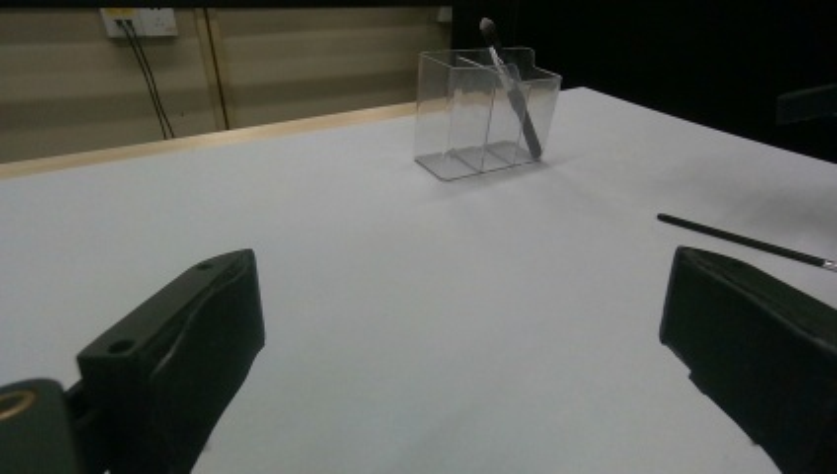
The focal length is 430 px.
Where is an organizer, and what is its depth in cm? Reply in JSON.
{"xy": [486, 103], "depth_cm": 36.6}
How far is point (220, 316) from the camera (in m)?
0.07
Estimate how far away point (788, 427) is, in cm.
6.4
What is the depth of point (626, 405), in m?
0.21
